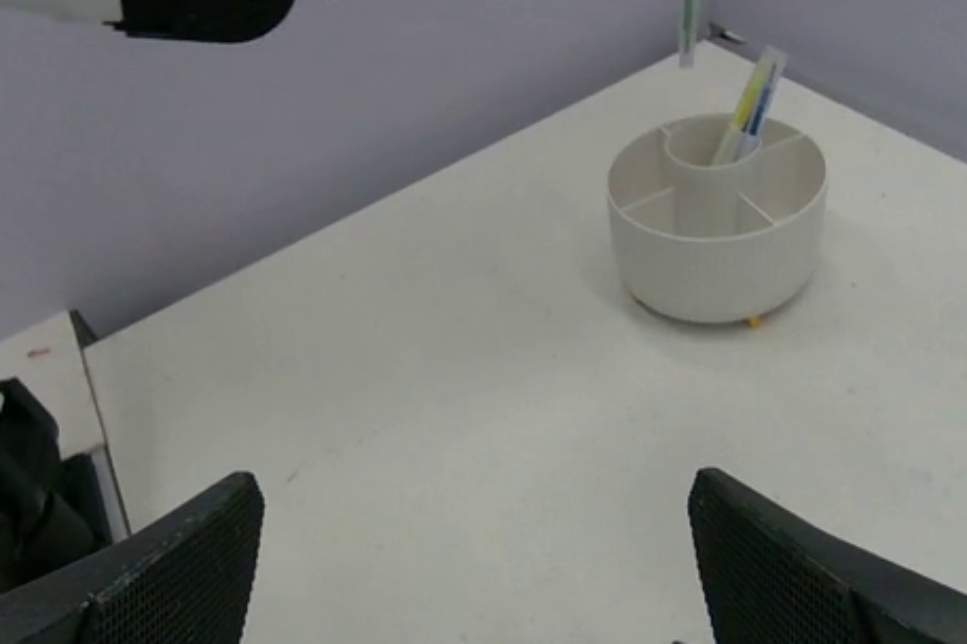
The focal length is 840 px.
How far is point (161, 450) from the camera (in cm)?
63.4
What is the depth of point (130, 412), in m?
0.67
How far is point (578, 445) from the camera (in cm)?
55.6
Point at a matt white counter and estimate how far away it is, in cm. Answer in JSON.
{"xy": [426, 359], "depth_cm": 64.2}
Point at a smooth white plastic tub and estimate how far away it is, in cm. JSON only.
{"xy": [718, 253], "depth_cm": 53.1}
